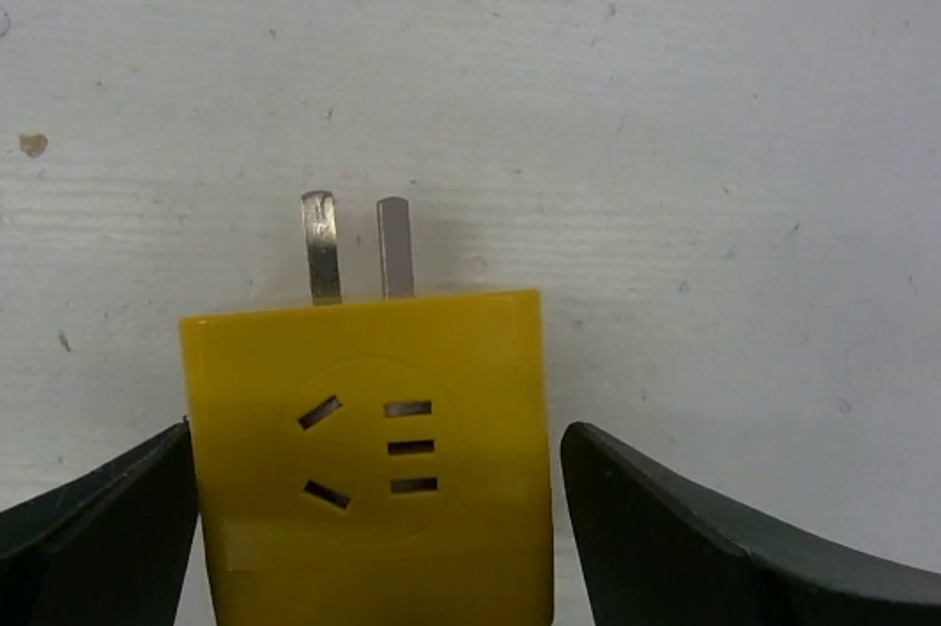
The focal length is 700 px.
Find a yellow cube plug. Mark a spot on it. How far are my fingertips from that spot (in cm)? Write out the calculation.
Where the fingertips would meet: at (382, 441), depth: about 14.9 cm
Yellow cube plug: at (372, 434), depth: about 11.2 cm
Ahead = object depth - fingertip depth = 11.2 - 14.9 = -3.7 cm
Right of the fingertips: about -0.1 cm
Down from the fingertips: about -0.6 cm
Total distance = sqrt(ahead^2 + right^2 + down^2) = sqrt((-3.7)^2 + (-0.1)^2 + (-0.6)^2) = 3.7 cm
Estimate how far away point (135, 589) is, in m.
0.111
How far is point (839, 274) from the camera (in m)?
0.167
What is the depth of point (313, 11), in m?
0.161
